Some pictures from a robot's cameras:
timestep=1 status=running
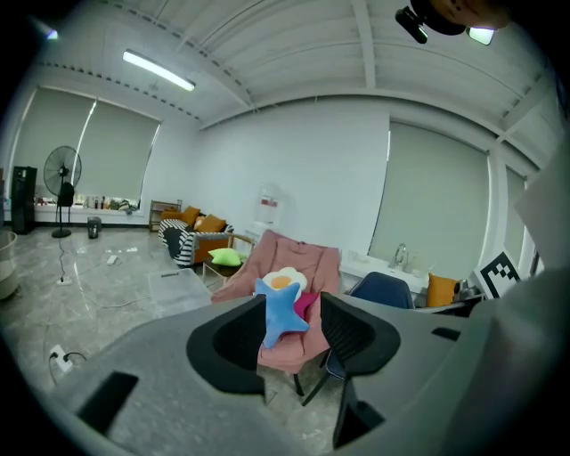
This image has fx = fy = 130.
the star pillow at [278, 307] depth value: 0.6 meters
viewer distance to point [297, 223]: 1.5 meters
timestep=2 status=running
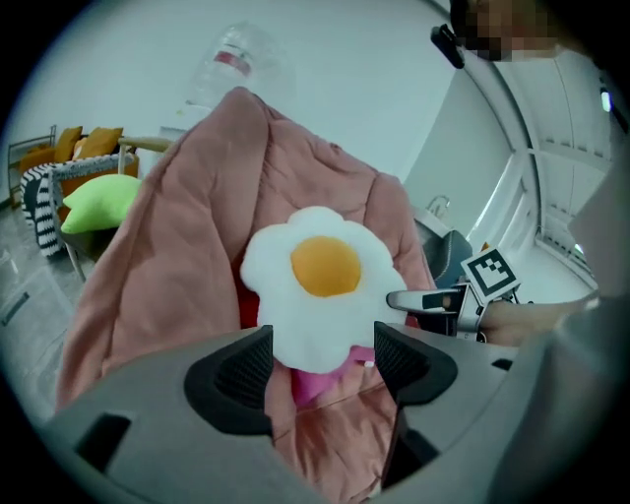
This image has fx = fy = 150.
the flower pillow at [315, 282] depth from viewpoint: 0.2 meters
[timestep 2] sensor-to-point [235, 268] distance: 0.2 meters
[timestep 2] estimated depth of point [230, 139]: 0.2 meters
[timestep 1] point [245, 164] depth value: 1.9 meters
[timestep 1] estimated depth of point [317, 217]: 1.4 meters
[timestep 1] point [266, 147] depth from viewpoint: 1.8 meters
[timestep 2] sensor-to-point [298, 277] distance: 0.2 meters
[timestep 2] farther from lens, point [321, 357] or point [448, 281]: Point [448, 281]
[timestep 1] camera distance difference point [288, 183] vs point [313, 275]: 0.6 meters
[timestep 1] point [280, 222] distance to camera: 1.6 meters
